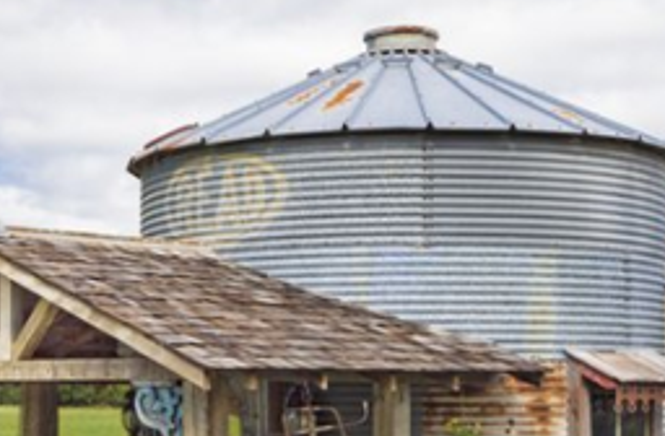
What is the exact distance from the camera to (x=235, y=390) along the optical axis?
36.8 feet

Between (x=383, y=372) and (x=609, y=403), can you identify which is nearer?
(x=383, y=372)

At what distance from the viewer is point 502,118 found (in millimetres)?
14036

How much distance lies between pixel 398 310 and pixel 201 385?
3.38 m

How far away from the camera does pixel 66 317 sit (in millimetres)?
13672

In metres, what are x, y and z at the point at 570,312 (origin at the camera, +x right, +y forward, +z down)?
(1.98, 13.92, 0.80)

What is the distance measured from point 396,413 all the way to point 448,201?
2.21m

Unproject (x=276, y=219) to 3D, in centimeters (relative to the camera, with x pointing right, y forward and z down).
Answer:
(-47, 1403, 1)

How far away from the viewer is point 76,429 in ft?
180

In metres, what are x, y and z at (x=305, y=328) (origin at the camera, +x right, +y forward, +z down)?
(-0.20, 12.21, 0.82)

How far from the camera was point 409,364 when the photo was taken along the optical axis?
12.0 m

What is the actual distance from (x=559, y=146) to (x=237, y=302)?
3332mm

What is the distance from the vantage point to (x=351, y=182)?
546 inches

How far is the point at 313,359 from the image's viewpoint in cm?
1133

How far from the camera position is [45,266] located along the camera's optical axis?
11773 millimetres

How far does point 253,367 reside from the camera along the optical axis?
35.2ft

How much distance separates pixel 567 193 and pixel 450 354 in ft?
7.06

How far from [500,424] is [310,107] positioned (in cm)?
326

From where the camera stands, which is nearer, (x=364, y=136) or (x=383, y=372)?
(x=383, y=372)

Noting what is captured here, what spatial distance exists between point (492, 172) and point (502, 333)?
1.35 metres
